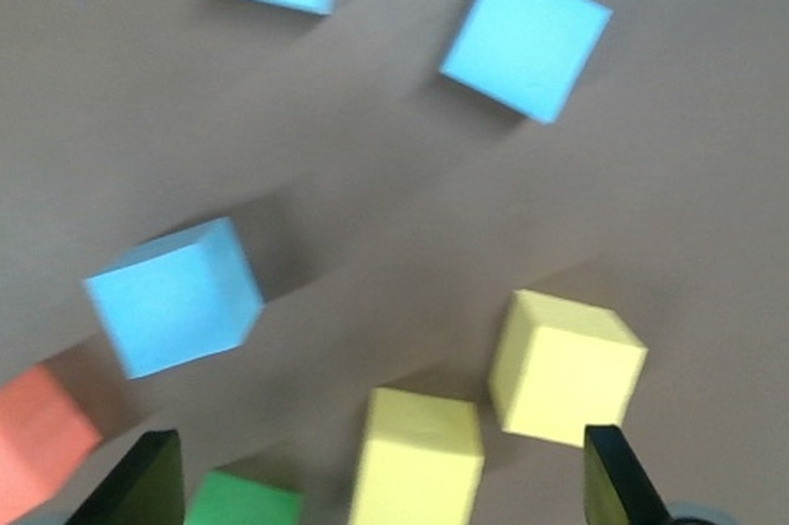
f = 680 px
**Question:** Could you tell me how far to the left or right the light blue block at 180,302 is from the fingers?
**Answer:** Around 11.5 centimeters left.

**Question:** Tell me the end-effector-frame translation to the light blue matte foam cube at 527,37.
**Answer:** Move 6.0 centimeters right, 11.4 centimeters up and 17.9 centimeters forward.

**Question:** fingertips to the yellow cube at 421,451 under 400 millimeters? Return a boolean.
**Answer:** True

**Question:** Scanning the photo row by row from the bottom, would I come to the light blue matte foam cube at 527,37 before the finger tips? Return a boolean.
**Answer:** False.

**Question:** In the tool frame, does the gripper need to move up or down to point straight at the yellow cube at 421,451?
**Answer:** For pointing at the yellow cube at 421,451, the required vertical shift in the gripper frame is down.

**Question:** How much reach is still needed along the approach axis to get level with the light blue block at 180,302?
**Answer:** Around 18.7 centimeters to go.

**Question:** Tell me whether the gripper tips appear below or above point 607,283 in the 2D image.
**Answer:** The gripper tips appear below point 607,283 in the 2D image.

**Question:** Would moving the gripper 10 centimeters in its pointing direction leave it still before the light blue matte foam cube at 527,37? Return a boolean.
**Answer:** True

